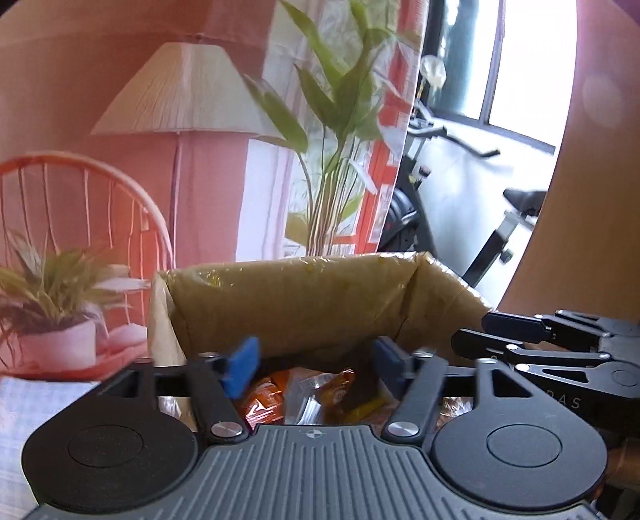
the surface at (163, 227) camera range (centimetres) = 36.1
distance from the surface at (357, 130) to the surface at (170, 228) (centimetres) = 35.2
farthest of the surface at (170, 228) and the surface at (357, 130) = surface at (357, 130)
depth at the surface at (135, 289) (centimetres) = 37.1
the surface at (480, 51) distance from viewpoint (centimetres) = 107.6
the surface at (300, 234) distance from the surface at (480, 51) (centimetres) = 152.4
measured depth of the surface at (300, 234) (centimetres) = 52.9
